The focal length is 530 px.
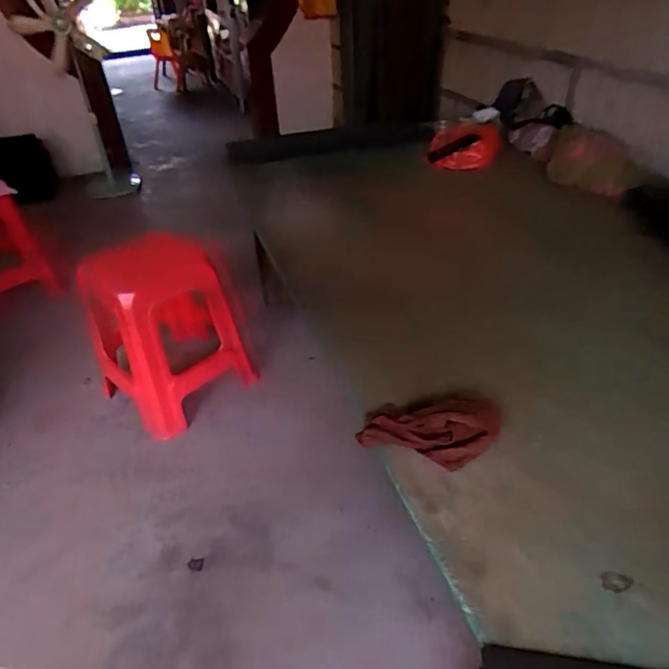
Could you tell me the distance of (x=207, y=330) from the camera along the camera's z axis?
67.71 inches

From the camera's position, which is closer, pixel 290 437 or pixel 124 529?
pixel 124 529

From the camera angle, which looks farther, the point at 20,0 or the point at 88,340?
the point at 20,0

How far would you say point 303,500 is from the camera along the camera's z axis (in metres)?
1.319

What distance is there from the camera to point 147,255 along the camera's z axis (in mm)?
1335

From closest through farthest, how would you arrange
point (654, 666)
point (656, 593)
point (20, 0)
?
point (654, 666)
point (656, 593)
point (20, 0)

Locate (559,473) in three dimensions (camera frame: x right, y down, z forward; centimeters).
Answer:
(29.1, 17.9, 68.8)

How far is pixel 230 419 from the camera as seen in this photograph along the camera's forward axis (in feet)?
4.983

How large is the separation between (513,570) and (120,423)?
1294 mm

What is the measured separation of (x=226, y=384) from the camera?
158.0 cm

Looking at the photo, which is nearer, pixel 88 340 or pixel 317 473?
pixel 317 473

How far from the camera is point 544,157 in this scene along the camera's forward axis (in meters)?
1.589

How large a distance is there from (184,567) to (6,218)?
1379mm

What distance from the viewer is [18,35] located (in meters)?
2.287

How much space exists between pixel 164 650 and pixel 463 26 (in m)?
2.519

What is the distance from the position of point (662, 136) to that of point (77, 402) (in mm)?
1887

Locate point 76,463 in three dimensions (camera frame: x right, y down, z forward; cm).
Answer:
(-71.1, 35.4, 146.6)

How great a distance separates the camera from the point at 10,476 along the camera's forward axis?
1432 mm

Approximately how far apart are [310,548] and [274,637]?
20.5 centimetres

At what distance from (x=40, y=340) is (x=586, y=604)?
1824 millimetres

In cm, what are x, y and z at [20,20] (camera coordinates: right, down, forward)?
(-130.2, -130.2, 221.0)

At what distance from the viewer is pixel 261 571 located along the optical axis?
118.7 cm

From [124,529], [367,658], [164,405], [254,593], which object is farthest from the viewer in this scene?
[164,405]
